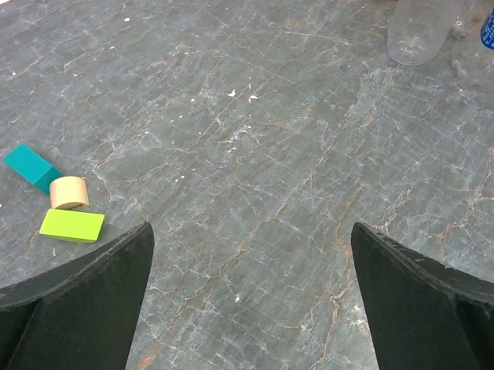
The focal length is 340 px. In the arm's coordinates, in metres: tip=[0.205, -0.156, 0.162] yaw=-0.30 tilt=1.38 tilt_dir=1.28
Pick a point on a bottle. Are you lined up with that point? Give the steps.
Bottle: pixel (423, 17)
Spot straight below the gripper: (262, 300)
Gap right in the image ≈ 0.175 m
Gap up in the image ≈ 0.273 m
Image right, in the arm's axes = (cos(yaw), sin(yaw)) = (cos(-0.30), sin(-0.30)) = (0.955, -0.296)
Image up, in the arm's axes = (-sin(yaw), cos(yaw)) = (0.296, 0.955)
Move = gap right * image right + gap up * image up = 0.175 * (0.955, -0.296) + 0.273 * (0.296, 0.955) = (0.248, 0.209) m
New position = tip + move = (0.205, -0.156) + (0.248, 0.209) = (0.453, 0.053) m
Length of the move = sqrt(0.248^2 + 0.209^2) = 0.324 m
Lined up (within 0.02 m)? 0.324 >= 0.02, so no
